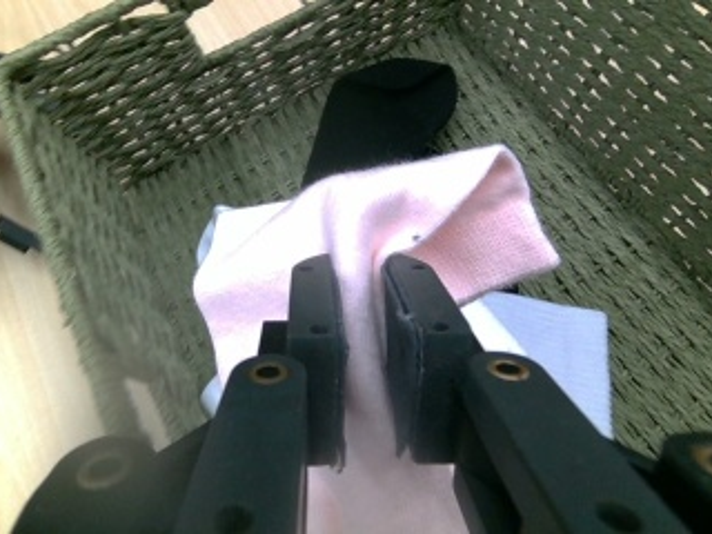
1. Is a black sock in the frame?
yes
2. I want to know how far the pale cloth at [566, 343] is from the camera. I need it in cm.
about 23.4 cm
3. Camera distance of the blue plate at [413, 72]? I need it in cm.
This image doesn't seem to have a blue plate in it.
4. Does the pink sock at [466, 223] fall at a range of less than 20 cm from the camera?
yes
5. Say the depth of the spot at [259, 219]. I need it in cm.
about 24.2 cm
6. Would you say the spot at [74, 67] lies more than 40 cm from where the camera is?
no
